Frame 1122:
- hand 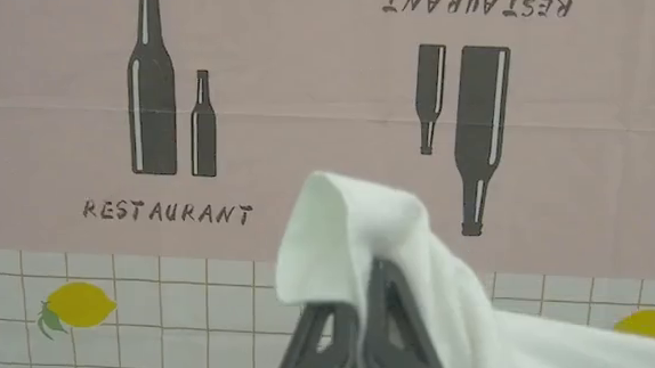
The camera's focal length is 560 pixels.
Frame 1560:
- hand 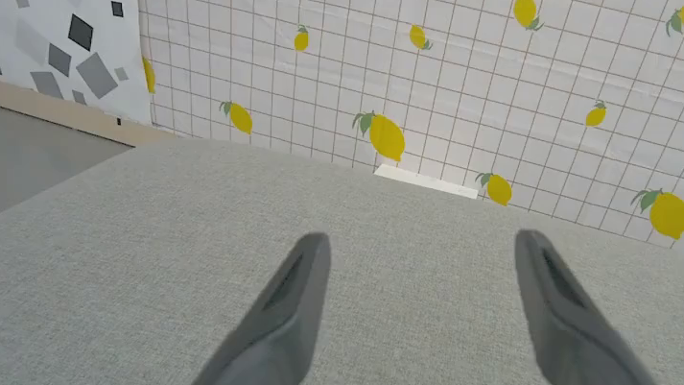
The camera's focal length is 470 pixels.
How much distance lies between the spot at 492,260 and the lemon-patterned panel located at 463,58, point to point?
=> About 0.619 m.
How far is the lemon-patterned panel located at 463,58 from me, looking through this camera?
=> About 0.876 m.
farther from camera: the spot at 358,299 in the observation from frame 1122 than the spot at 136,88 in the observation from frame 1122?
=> No.
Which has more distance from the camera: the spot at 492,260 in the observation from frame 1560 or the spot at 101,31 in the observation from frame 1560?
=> The spot at 101,31 in the observation from frame 1560.
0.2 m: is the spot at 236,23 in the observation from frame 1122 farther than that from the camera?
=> Yes.
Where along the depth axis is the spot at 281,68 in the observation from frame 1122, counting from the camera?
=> About 0.548 m.
